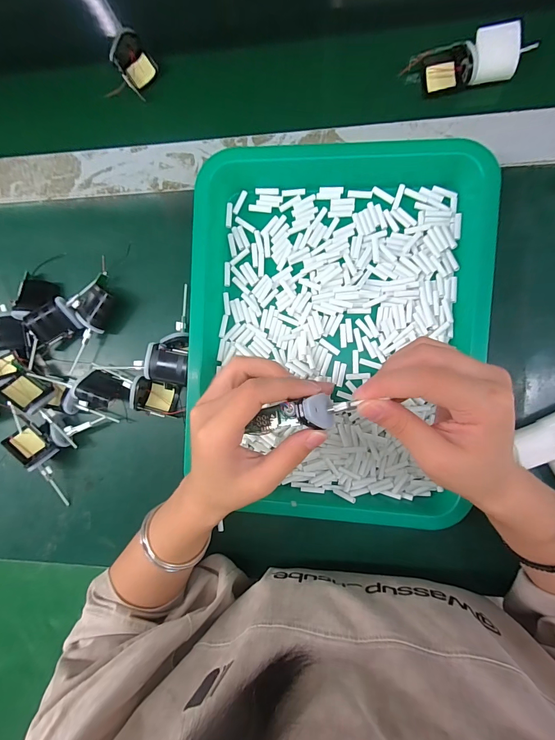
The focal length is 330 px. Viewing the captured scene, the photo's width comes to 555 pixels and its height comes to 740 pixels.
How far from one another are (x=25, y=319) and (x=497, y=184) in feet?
1.468

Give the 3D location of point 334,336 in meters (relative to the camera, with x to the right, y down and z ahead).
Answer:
(0.056, -0.029, 0.325)

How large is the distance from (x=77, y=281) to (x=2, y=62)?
2.412 feet

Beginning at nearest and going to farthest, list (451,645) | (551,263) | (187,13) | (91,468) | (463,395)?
1. (463,395)
2. (451,645)
3. (551,263)
4. (91,468)
5. (187,13)

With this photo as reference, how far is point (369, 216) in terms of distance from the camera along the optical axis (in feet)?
1.071

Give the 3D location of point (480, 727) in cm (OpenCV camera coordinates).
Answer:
(10.8, 19.1, 15.7)

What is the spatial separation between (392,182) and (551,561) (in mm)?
331

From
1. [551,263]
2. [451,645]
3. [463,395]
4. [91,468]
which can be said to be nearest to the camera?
[463,395]

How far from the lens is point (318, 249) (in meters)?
0.331

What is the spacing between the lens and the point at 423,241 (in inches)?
12.42

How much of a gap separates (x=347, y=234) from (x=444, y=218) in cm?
8.6

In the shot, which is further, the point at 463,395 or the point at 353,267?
the point at 353,267

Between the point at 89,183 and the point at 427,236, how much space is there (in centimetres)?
34.8

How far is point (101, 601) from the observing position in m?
0.267

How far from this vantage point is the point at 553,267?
1.006ft

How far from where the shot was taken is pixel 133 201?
36.7cm

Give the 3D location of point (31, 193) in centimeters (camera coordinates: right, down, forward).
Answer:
(-26.3, -18.5, 38.5)

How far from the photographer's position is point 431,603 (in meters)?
0.235

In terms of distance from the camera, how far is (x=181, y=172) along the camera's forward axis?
366mm

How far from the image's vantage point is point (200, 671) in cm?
20.8

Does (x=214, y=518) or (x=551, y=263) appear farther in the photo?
(x=551, y=263)

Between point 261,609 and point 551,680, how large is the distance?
19.1 centimetres

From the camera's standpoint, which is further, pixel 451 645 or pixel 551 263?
pixel 551 263
